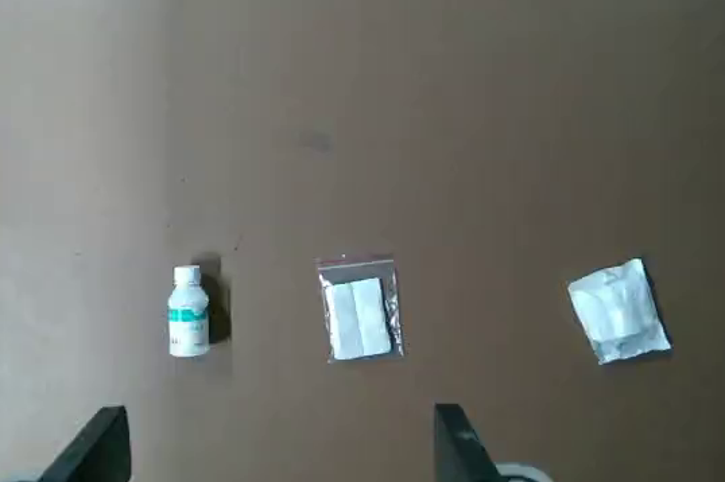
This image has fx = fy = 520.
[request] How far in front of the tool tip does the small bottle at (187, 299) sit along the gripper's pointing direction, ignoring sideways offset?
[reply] ~16.6 in
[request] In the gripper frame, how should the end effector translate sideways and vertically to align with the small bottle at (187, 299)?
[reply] 5.3 in left, then 3.0 in down
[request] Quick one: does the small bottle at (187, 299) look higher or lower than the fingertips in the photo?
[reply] higher
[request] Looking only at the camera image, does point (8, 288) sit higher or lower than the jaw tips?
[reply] higher
